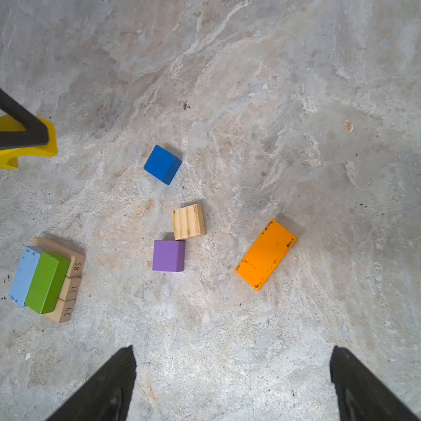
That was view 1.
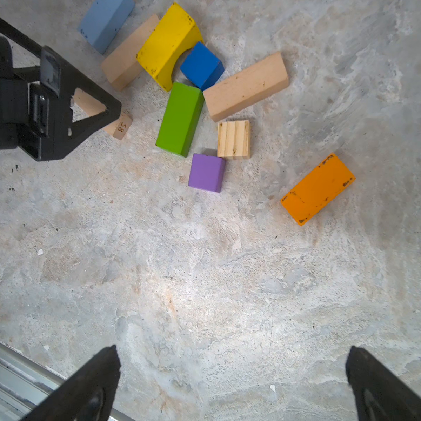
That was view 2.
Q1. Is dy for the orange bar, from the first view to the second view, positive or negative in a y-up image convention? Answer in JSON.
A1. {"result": "positive"}

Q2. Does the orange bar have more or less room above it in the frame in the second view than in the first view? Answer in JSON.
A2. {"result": "less"}

